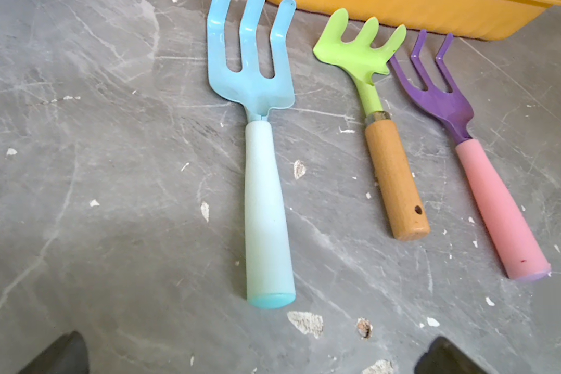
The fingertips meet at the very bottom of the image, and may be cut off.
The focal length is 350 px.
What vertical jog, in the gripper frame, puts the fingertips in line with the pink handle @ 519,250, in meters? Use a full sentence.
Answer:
In the tool frame, the vertical correction needed to align with the pink handle @ 519,250 is 0.076 meters down.
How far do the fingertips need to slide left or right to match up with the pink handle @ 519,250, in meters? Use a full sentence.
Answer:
The arm's lateral step to align the jaws with the pink handle @ 519,250 is 0.191 meters right.
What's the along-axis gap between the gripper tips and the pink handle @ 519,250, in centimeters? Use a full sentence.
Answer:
The approach-axis offset between the TCP and the pink handle @ 519,250 is 12.7 centimeters.
